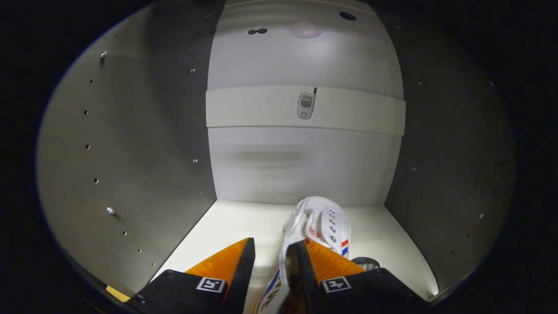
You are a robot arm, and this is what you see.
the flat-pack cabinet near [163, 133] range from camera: 163 mm
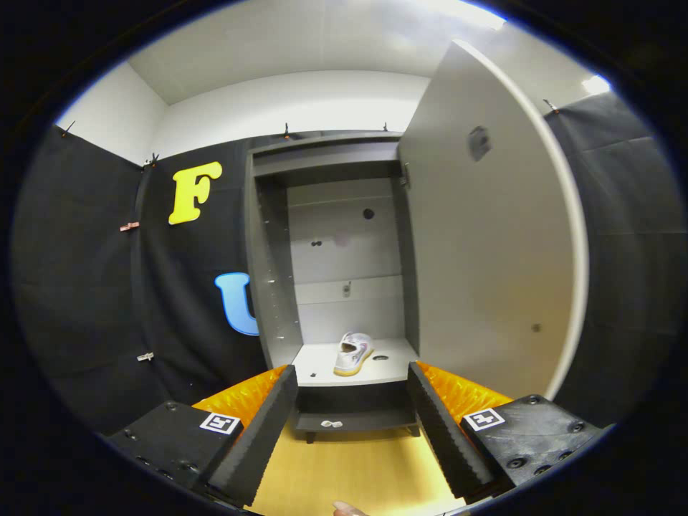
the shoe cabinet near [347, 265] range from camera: 709 mm
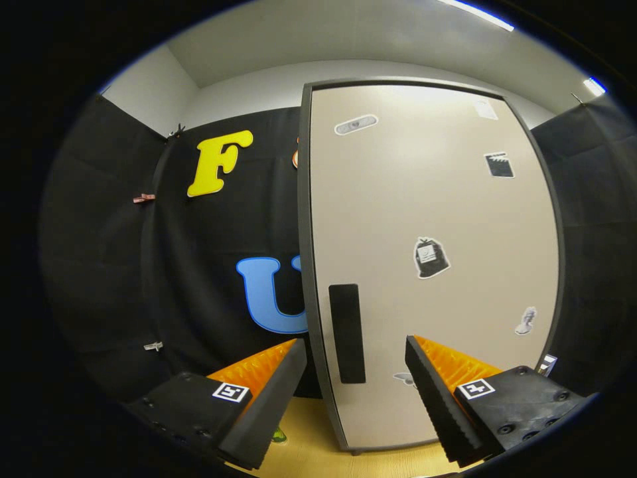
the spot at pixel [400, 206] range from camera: 241 mm
